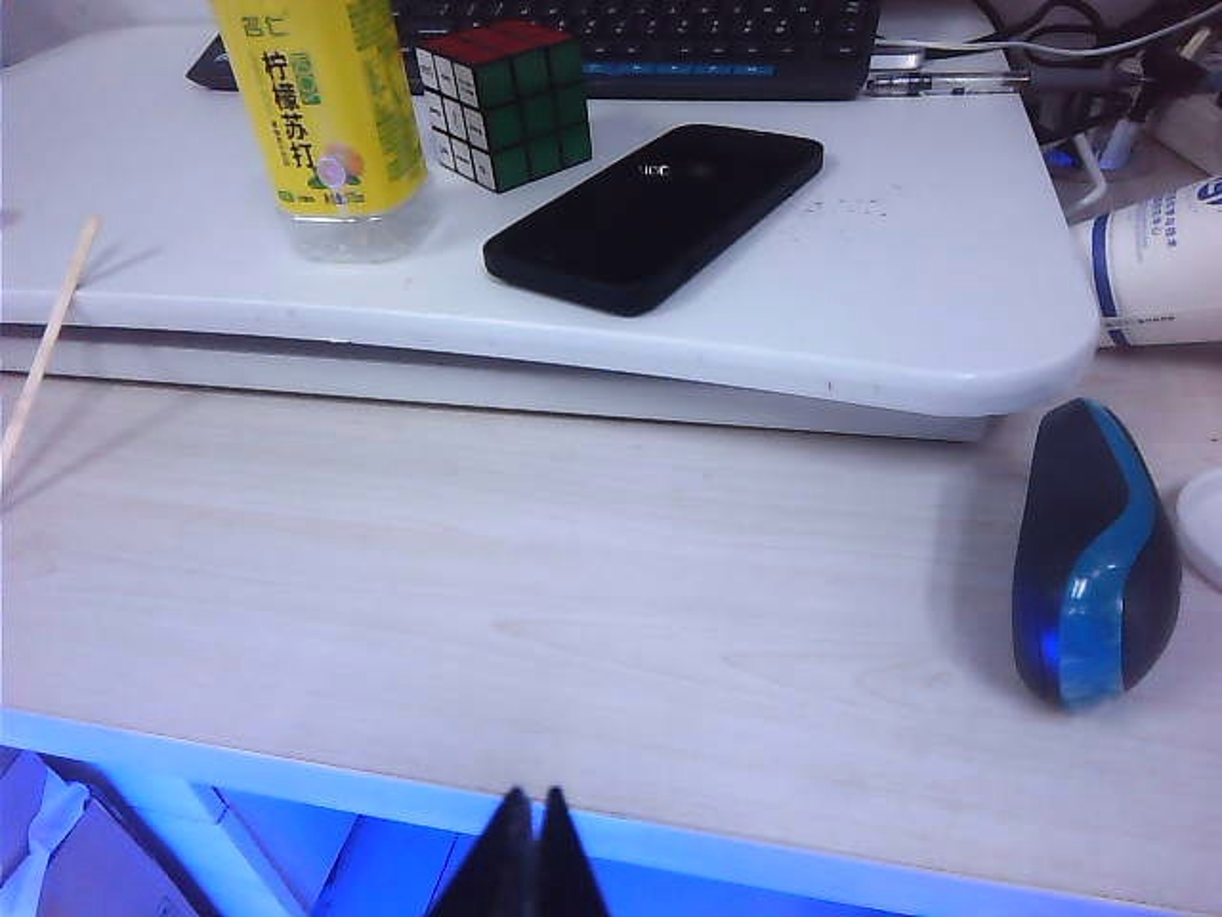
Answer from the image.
Which way should the blue mouse be pushed to move it toward the middle of the photo, left or right?
Left.
If the robot shifts sideways to the camera's left, does it go away from or toward the blue mouse?
Away from.
